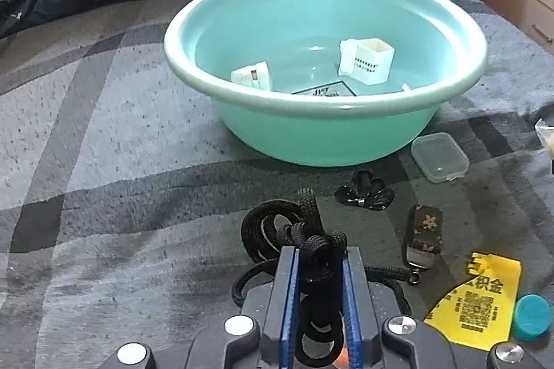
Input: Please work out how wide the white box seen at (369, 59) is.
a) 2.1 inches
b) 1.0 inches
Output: a) 2.1 inches
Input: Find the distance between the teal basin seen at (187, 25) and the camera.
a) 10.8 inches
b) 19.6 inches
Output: a) 10.8 inches
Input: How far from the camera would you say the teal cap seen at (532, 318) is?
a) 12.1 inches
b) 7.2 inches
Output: b) 7.2 inches
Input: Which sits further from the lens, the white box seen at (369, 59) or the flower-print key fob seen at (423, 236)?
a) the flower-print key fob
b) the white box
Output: b) the white box
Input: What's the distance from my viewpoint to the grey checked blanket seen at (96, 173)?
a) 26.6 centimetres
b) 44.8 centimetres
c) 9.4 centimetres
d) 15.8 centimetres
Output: a) 26.6 centimetres
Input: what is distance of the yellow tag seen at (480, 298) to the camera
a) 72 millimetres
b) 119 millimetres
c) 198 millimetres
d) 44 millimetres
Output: c) 198 millimetres
